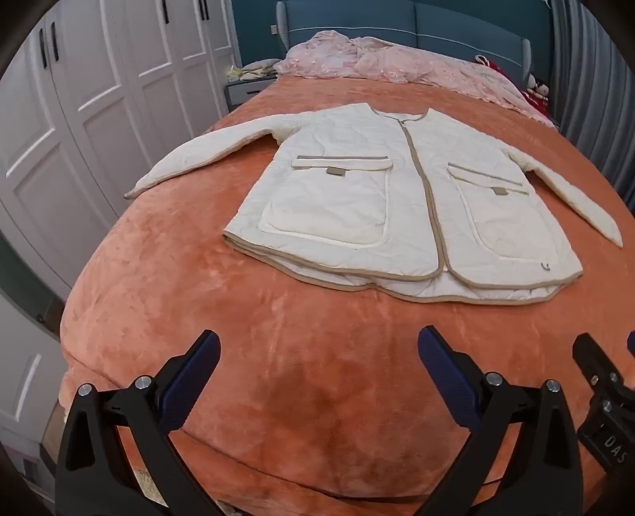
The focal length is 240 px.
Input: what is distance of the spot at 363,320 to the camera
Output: The spot at 363,320 sits 23 cm from the camera.
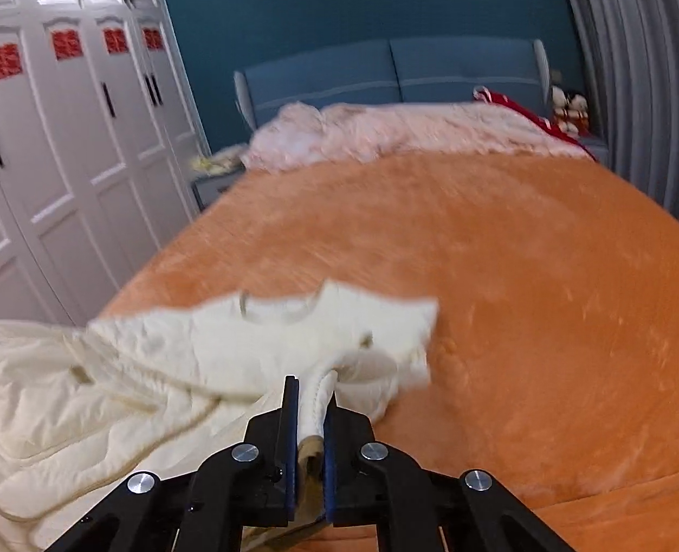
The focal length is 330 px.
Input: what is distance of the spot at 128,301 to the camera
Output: The spot at 128,301 sits 73 cm from the camera.
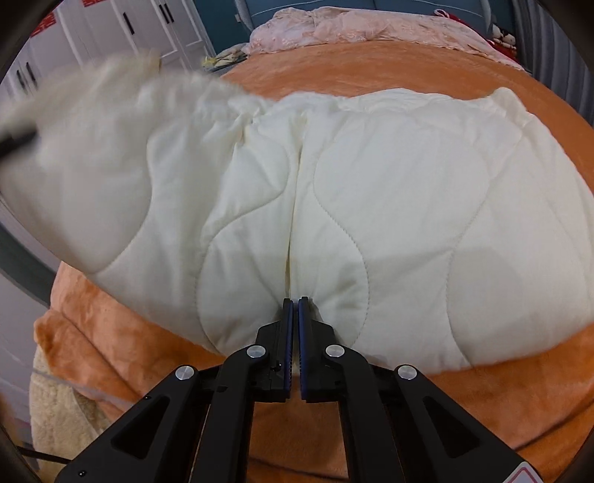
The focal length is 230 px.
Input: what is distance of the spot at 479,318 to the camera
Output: The spot at 479,318 sits 8 cm from the camera.
